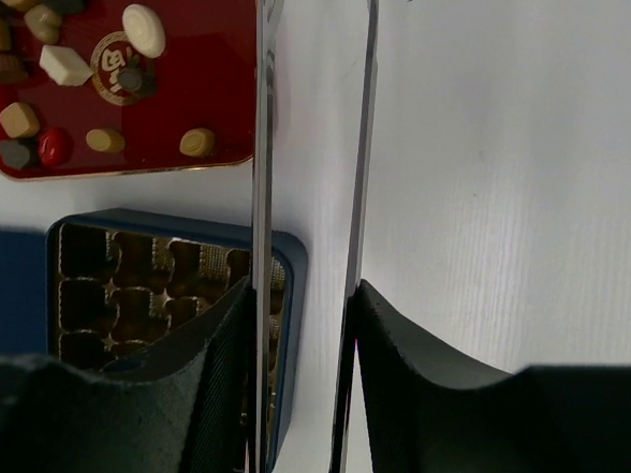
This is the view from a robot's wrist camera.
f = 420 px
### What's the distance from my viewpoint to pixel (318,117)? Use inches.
12.1 inches

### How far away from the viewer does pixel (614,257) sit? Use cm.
29.2 centimetres

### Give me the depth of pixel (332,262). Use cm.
32.6 centimetres

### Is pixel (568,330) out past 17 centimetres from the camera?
Yep

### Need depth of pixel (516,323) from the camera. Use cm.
31.1 centimetres

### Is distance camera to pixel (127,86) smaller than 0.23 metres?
Nope

